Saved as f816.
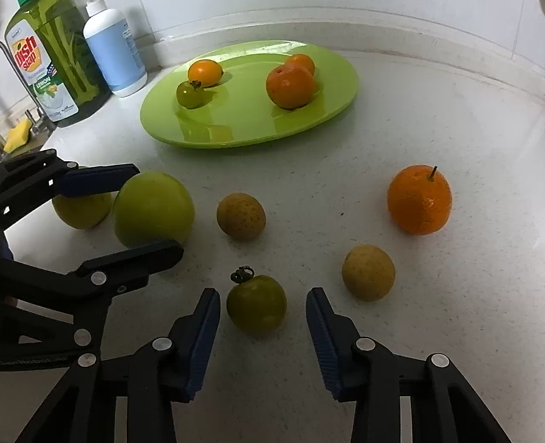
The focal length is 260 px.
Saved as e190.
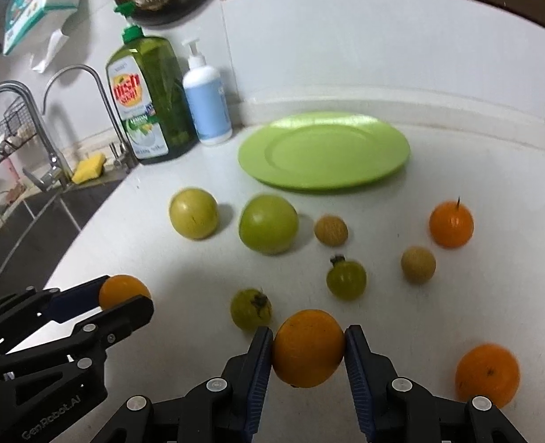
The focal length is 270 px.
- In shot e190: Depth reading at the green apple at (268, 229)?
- around 21.0 centimeters
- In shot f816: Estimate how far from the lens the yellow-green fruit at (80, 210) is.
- around 15.2 centimeters
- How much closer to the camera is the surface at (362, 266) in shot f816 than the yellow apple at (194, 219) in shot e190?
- 12.8 centimeters
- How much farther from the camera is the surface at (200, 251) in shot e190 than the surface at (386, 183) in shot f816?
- 8.7 centimeters
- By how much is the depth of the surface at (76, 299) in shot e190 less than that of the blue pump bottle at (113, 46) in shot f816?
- 9.1 centimeters
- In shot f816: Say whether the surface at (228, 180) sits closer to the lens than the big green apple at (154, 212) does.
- no
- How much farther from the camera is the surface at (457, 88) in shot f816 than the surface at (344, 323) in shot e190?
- 6.8 centimeters
